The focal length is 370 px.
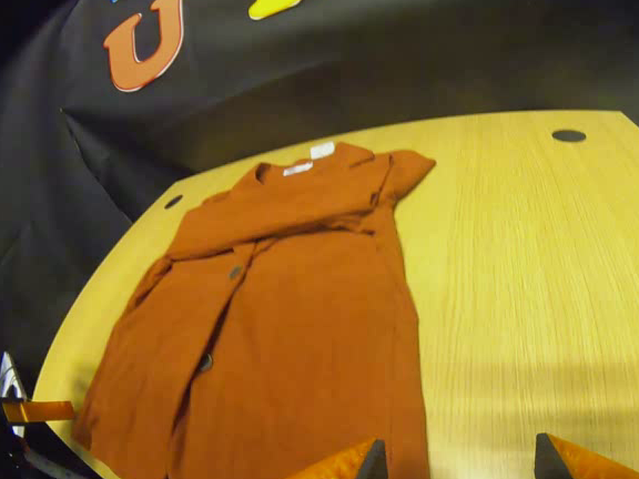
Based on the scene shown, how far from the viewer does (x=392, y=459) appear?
183 millimetres

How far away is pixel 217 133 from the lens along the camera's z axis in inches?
32.38

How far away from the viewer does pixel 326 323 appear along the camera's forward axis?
0.305m

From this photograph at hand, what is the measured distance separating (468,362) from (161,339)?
347 mm

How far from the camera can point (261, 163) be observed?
671 mm

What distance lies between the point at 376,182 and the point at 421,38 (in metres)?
0.357

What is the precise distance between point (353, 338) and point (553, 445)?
0.634 feet

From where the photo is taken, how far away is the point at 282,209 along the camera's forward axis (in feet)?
1.633

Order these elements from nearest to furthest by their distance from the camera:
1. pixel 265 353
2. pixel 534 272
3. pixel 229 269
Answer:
pixel 534 272, pixel 265 353, pixel 229 269

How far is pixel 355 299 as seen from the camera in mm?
315

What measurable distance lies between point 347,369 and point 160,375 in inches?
8.68

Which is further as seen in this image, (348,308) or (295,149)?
(295,149)

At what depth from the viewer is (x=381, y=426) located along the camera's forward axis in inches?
8.09

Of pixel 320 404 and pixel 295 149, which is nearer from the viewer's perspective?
pixel 320 404

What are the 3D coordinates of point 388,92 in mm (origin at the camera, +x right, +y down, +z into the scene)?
(108, -329, 643)

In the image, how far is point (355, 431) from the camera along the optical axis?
0.210 meters

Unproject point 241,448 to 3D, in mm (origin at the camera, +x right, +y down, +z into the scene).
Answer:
(-78, 173, 232)

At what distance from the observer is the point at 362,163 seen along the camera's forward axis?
1.744 ft

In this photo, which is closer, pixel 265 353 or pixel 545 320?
pixel 545 320

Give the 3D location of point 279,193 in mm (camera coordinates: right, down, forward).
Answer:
(-67, -82, 563)

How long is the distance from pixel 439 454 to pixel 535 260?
207mm

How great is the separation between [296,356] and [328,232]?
0.187m

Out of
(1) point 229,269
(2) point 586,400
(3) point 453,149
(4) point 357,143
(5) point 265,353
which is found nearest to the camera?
(2) point 586,400
